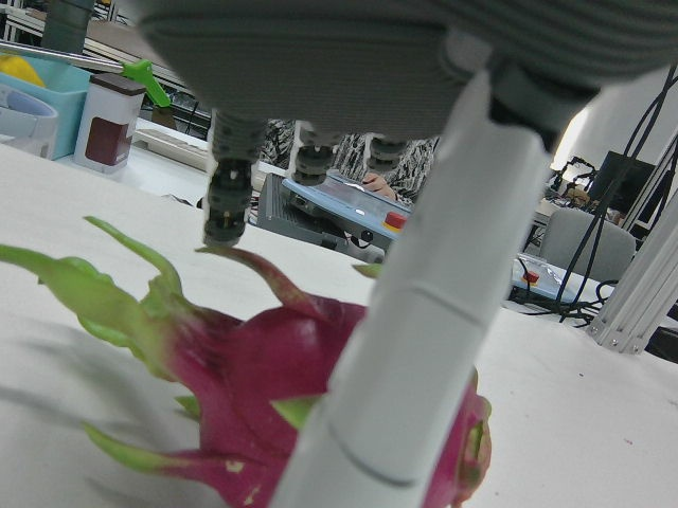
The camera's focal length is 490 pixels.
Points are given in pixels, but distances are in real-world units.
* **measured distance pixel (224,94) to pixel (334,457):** 6.7 cm.
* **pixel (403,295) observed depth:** 6.4 cm.
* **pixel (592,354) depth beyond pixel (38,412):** 37.5 cm.
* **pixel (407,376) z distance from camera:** 6.2 cm.
